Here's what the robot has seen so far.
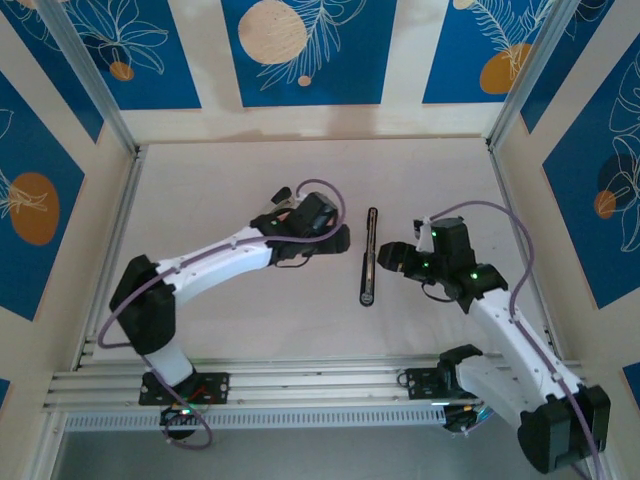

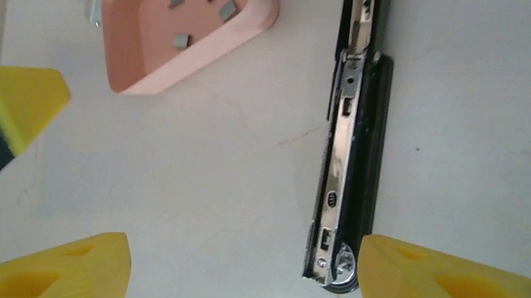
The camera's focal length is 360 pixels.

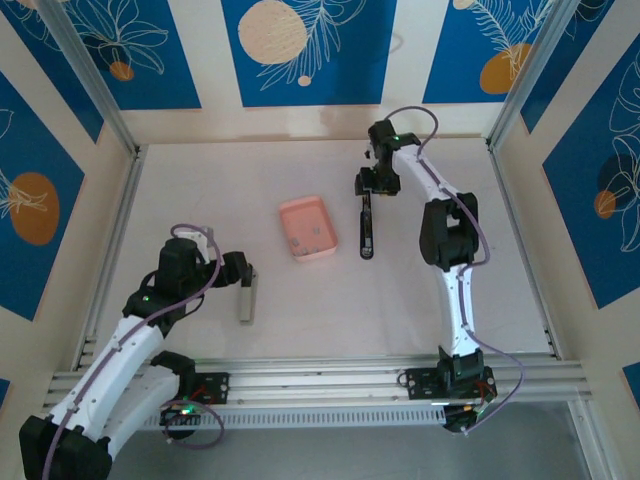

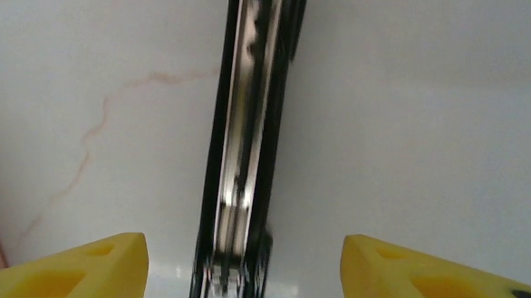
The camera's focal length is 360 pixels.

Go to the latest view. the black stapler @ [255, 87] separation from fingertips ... 5 centimeters
